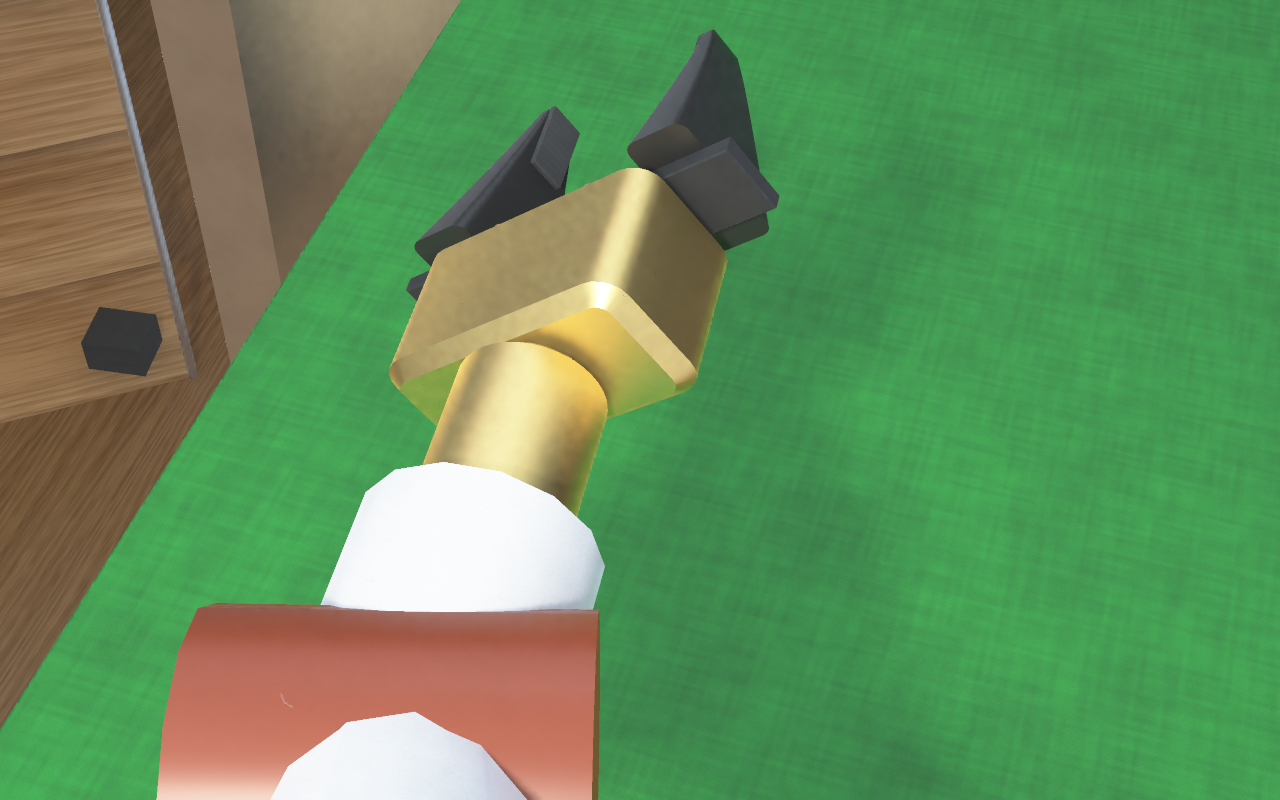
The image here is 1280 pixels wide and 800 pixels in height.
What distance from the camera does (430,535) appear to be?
430 millimetres

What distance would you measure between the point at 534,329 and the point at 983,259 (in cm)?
55.6

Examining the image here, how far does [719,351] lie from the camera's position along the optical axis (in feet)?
3.106

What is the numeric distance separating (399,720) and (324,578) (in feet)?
1.553

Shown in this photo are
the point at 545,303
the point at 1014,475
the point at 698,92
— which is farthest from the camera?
the point at 1014,475

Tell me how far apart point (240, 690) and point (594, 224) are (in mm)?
163

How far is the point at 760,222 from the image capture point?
52.0cm

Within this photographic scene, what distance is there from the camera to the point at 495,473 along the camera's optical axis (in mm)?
442

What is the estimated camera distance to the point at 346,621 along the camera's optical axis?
1.345 ft

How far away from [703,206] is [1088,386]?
1.551 ft

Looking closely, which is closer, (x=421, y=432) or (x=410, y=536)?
(x=410, y=536)

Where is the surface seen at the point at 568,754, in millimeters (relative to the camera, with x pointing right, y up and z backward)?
(-15, -73, -384)

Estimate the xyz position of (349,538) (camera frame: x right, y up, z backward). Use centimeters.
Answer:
(-7.0, -3.3, -44.9)

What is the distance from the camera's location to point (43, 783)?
77.6cm

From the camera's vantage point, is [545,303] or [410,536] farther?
[545,303]

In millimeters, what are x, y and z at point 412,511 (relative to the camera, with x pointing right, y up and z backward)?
(-53, -26, -437)

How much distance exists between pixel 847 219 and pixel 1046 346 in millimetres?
134

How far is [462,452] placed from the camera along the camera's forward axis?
46.1cm

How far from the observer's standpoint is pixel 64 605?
6.419 ft

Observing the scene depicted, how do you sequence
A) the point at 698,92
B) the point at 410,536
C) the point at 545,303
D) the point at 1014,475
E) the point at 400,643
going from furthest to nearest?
the point at 1014,475 → the point at 698,92 → the point at 545,303 → the point at 410,536 → the point at 400,643

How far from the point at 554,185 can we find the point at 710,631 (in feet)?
1.001

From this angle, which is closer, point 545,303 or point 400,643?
point 400,643

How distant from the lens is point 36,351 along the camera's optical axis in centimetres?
219.1
